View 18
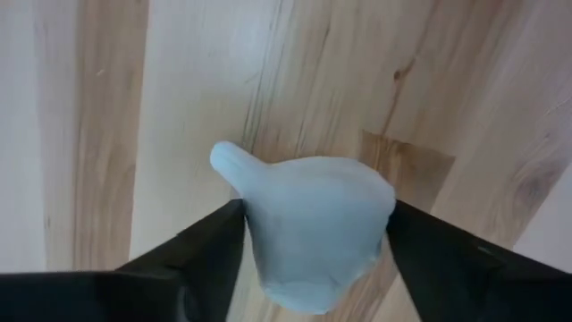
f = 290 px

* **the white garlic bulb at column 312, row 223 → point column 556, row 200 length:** 0.111 metres
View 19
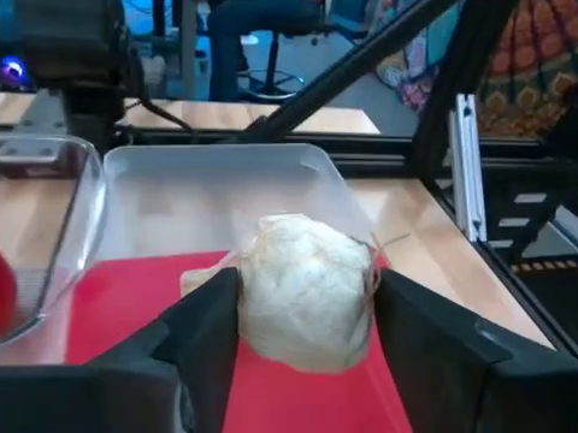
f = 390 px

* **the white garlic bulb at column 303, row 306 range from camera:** 0.098 metres
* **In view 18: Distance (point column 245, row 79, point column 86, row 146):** 0.081 metres
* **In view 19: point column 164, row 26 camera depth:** 2.442 metres
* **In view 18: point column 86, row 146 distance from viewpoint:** 0.131 metres
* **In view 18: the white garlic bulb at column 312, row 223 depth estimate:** 0.096 metres
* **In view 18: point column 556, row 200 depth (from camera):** 0.123 metres
